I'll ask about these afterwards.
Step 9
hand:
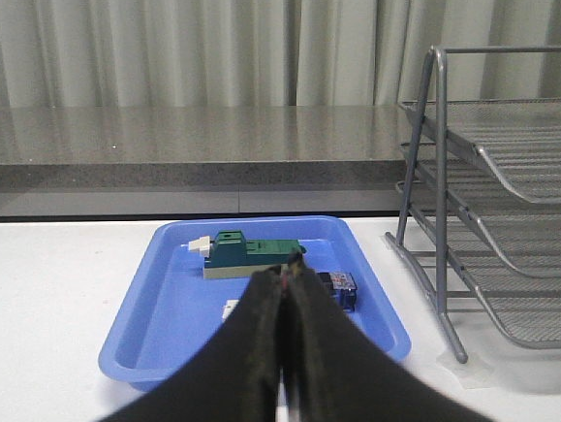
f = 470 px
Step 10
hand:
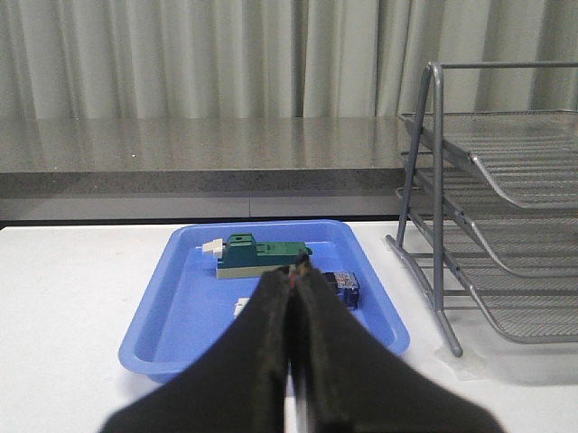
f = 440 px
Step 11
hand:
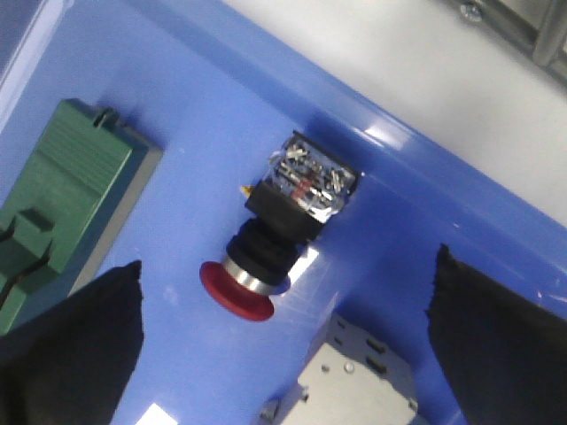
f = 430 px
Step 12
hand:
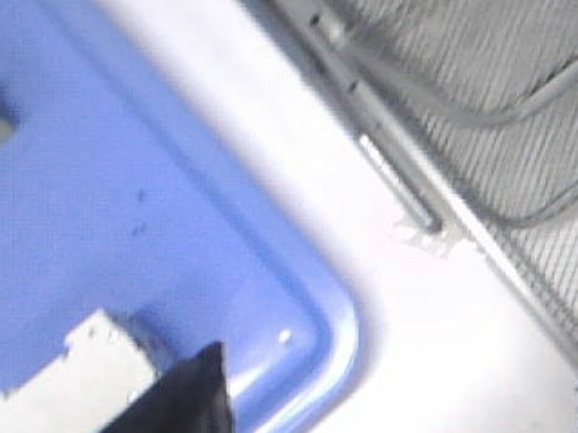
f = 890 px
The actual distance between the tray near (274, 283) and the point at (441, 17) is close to 0.15 metres.
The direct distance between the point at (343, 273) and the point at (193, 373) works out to 0.31 metres.
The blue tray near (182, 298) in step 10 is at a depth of 0.52 metres.
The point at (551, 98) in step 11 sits 0.19 metres from the camera.
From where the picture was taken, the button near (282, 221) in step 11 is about 0.18 metres away.
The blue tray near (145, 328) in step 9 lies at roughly 0.47 metres from the camera.
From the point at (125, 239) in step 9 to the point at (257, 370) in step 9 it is 0.65 metres.
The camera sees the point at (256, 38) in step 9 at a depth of 1.27 metres.
